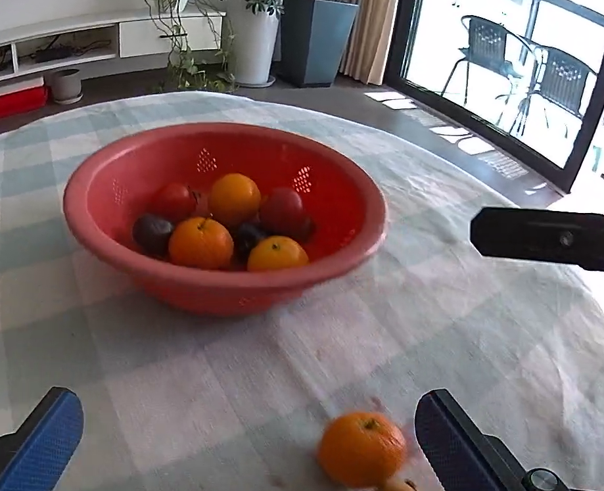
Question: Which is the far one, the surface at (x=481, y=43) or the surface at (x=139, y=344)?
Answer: The surface at (x=481, y=43).

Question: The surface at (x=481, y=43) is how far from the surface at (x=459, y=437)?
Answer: 109.4 inches.

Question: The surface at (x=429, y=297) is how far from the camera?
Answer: 10.8 inches.

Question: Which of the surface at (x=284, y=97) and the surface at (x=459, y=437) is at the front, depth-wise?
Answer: The surface at (x=459, y=437).

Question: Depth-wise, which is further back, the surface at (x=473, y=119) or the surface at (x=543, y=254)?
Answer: The surface at (x=473, y=119).

